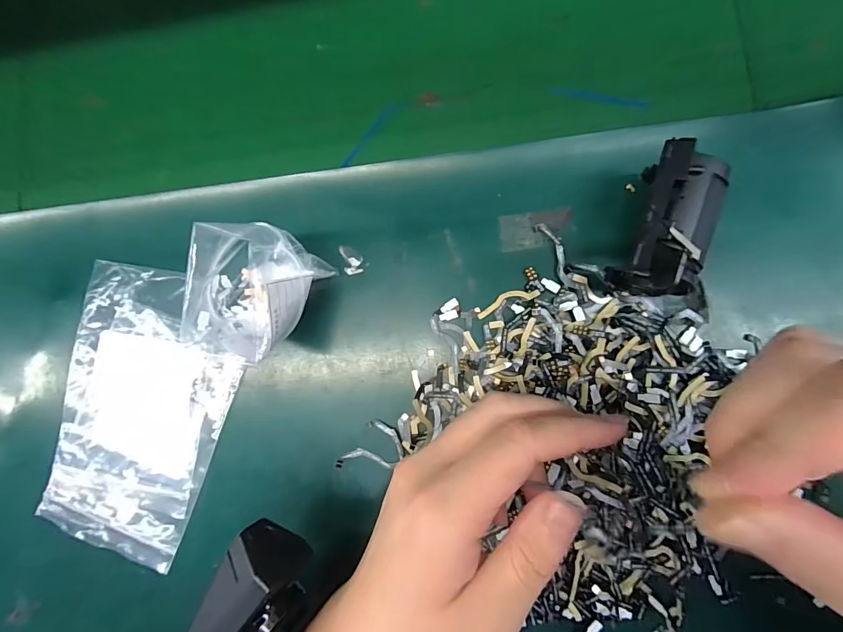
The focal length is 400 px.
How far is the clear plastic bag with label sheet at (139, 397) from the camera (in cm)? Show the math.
Opposite edges: (178, 272), (113, 551)
Real span ≈ 18.5 cm
Span in the image = √((178 - 113)² + (551 - 272)²) = 286 px
Depth = focal length × real span / span in the image = 400 × 18.5 / 286 = 25.9 cm
